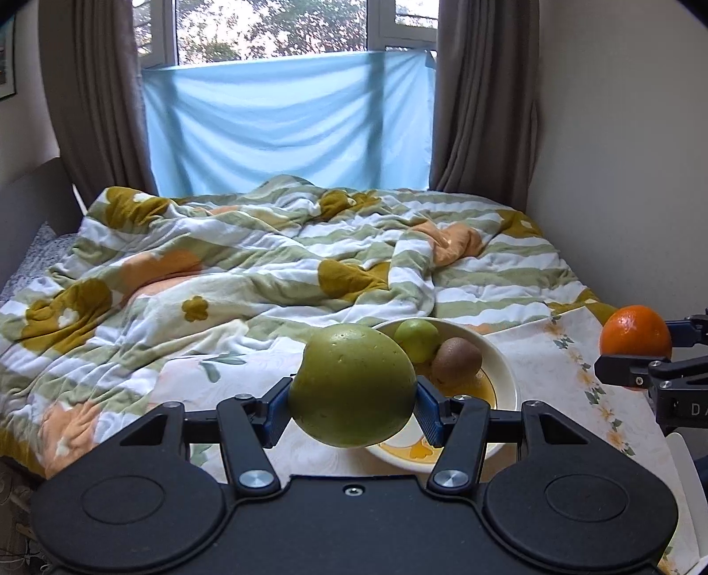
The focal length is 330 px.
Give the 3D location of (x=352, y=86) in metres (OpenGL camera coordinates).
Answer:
(-0.009, 0.928, -1.151)

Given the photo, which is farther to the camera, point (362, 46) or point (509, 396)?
point (362, 46)

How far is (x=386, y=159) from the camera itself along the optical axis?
137.9cm

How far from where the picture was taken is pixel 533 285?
785 mm

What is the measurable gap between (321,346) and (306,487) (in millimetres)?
69

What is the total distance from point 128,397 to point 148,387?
1.91 inches

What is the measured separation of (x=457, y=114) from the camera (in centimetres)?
112.2

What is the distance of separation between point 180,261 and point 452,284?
0.706m

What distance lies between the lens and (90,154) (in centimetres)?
94.1

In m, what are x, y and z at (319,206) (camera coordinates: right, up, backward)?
(-0.116, 0.343, -1.066)

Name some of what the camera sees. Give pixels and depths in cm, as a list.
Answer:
- cream bowl (505, 375): 33.0 cm
- smaller green fruit (418, 340): 34.7 cm
- large green apple (353, 384): 11.5 cm
- orange (636, 329): 14.0 cm
- brown kiwi (456, 361): 33.1 cm
- rumpled striped quilt (266, 265): 78.9 cm

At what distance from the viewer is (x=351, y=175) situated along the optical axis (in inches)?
55.32

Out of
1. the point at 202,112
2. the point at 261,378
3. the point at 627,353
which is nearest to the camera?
the point at 627,353

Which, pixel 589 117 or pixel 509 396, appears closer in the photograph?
pixel 509 396

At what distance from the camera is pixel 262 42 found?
3.242 ft

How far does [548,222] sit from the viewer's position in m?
1.120

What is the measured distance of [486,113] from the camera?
1106mm

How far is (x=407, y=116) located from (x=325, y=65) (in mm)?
421
